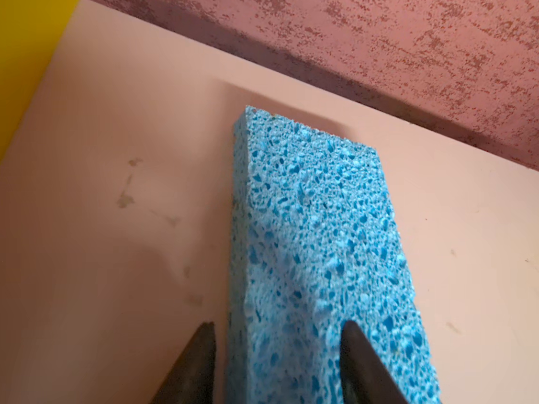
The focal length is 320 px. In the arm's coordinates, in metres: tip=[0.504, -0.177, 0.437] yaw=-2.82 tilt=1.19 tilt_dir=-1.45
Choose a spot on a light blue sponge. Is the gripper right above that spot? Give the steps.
Light blue sponge: at (318, 262)
Where the gripper would land: (275, 342)
Gap right in the image: about 0.016 m
Gap up in the image: about 0.024 m
Image right, in the arm's axes = (cos(yaw), sin(yaw)) = (cos(-2.82), sin(-2.82)) = (-0.949, -0.316)
Image up, in the arm's axes = (-sin(yaw), cos(yaw)) = (0.316, -0.949)
Move = gap right * image right + gap up * image up = 0.016 * (-0.949, -0.316) + 0.024 * (0.316, -0.949) = (-0.008, -0.028) m
Goal = tip + move = (0.504, -0.177) + (-0.008, -0.028) = (0.496, -0.205) m
Length of the move = sqrt((-0.008)^2 + (-0.028)^2) = 0.029 m
Lined up (within 0.02 m)? 0.029 >= 0.02, so no
